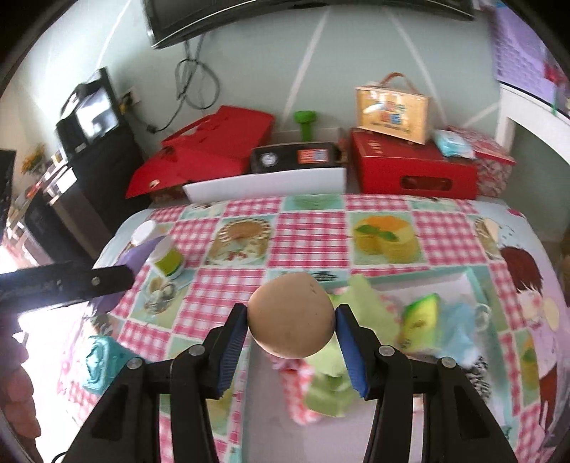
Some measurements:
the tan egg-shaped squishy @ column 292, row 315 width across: 0.046 metres.
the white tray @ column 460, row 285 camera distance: 0.240 metres.
